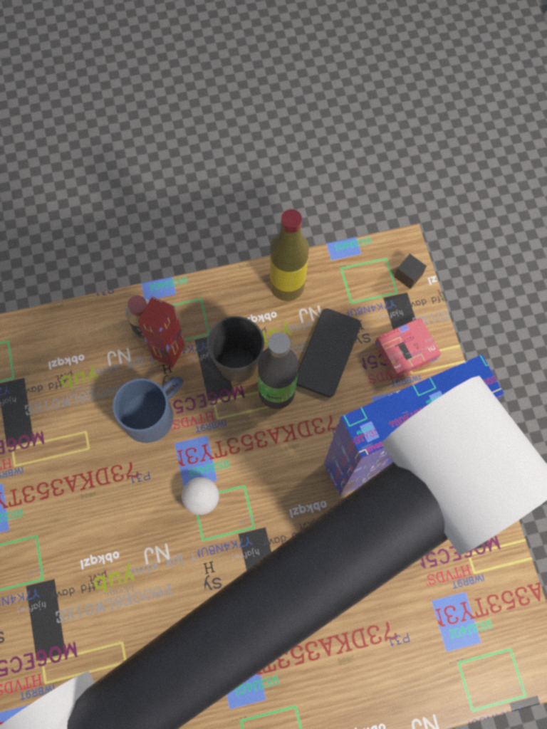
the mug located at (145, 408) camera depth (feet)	4
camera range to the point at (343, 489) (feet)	4
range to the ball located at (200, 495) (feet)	4
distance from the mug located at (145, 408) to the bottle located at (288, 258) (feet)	1
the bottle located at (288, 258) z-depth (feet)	4
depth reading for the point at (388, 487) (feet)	2
